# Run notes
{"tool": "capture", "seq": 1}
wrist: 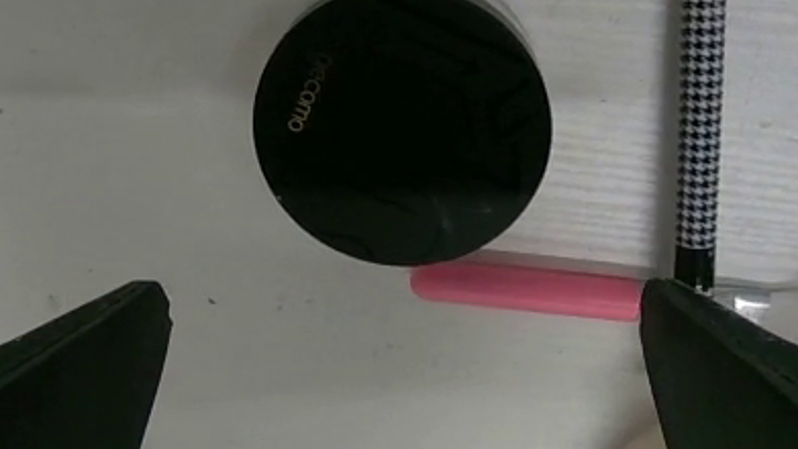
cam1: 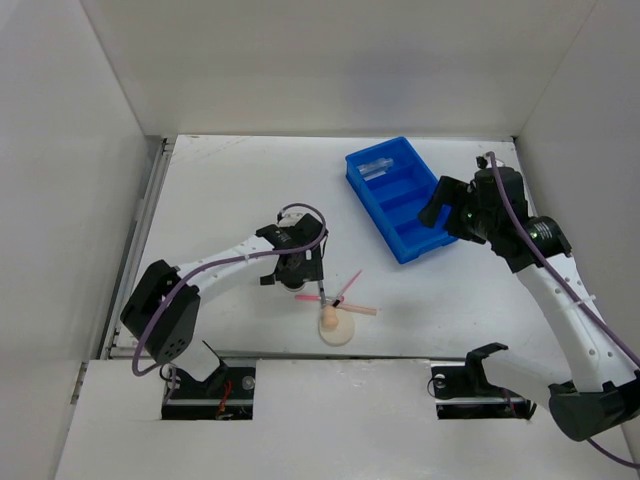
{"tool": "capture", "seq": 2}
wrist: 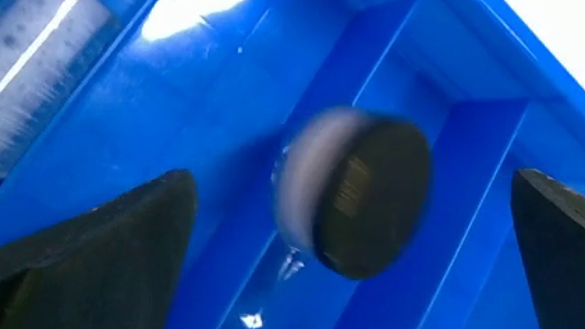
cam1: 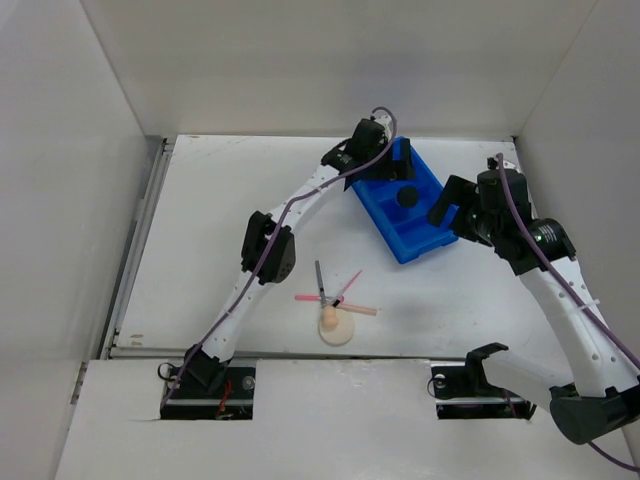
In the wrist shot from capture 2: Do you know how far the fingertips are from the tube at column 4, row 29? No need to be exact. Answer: 125 millimetres
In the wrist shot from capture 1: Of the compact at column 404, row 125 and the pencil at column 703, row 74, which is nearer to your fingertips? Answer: the compact
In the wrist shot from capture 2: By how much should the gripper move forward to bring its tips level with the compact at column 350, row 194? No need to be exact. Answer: 19 millimetres
